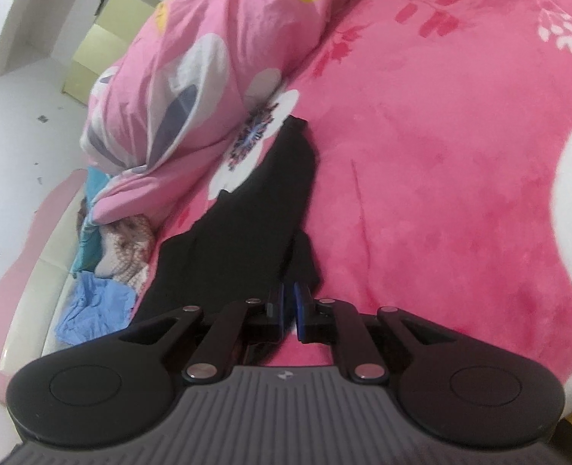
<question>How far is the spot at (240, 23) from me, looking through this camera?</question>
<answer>38.3 cm</answer>
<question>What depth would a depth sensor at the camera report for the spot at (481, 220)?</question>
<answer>11.3 cm</answer>
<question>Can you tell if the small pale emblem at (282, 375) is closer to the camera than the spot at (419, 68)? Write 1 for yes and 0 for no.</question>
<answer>1</answer>
